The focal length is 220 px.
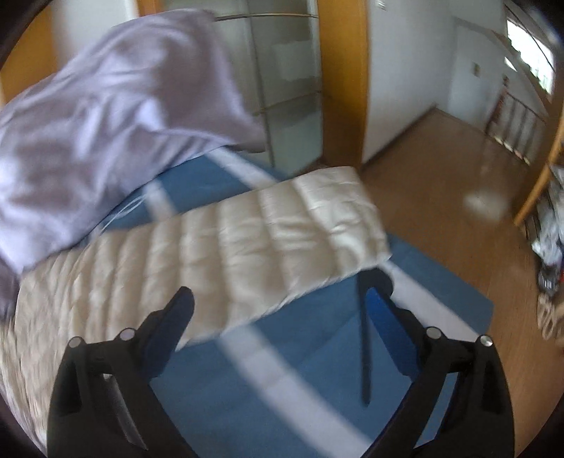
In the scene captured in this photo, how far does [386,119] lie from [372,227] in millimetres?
1411

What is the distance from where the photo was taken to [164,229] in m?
0.19

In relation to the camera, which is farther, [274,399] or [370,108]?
[370,108]

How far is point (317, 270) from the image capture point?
0.477 ft

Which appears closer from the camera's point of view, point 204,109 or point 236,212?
point 236,212

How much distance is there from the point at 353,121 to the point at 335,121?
0.12 m

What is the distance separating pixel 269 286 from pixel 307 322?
0.04m

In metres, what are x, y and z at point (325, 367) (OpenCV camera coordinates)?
(0.028, 0.088, 0.116)

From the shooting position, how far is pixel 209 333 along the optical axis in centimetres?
12.9

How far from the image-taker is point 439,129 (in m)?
1.71

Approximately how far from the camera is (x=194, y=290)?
5.66 inches

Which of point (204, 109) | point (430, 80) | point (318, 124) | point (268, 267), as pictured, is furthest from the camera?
point (430, 80)

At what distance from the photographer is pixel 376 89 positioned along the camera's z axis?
93.1 centimetres

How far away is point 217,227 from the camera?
183 millimetres

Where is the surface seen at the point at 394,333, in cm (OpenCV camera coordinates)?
(4.8, 4.4, 7.4)

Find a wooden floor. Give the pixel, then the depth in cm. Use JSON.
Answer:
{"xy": [441, 169], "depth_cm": 123.9}

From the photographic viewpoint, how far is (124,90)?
206 mm

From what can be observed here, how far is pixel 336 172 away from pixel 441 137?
2.24 m

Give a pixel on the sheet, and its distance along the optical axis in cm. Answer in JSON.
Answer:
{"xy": [317, 352], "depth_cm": 12.3}
